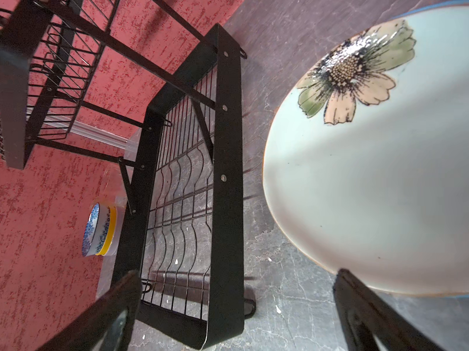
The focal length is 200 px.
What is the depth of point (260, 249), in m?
0.236
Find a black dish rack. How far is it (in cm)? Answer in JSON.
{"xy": [190, 265], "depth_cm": 32.2}
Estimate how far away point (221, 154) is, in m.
0.239
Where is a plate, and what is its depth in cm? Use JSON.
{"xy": [391, 155], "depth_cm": 15.6}
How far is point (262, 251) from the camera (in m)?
0.234
